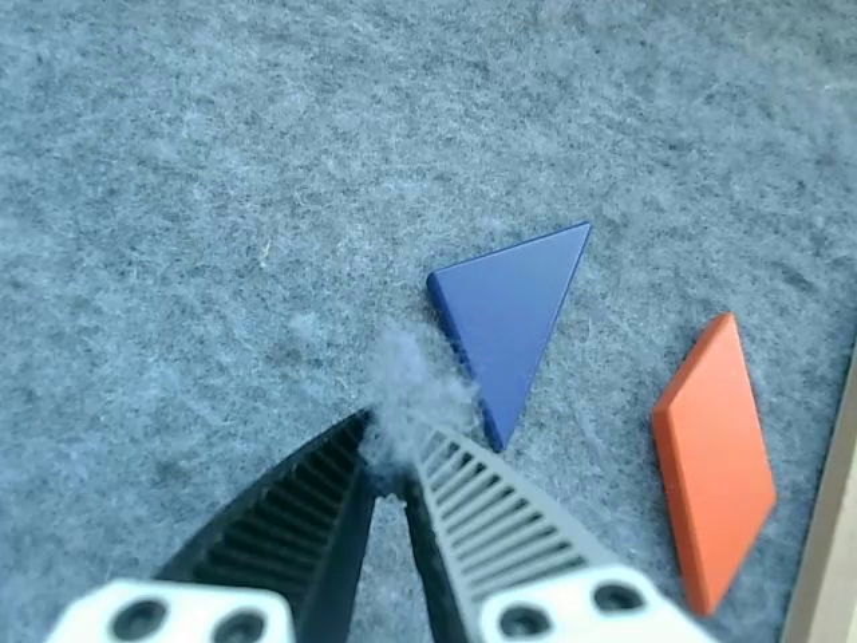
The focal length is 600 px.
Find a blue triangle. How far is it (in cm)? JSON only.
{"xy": [516, 315], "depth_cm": 14.6}
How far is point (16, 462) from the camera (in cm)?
13.1
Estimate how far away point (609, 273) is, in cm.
16.1
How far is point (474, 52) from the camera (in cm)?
17.2
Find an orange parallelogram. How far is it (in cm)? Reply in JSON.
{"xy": [713, 464], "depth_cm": 14.4}
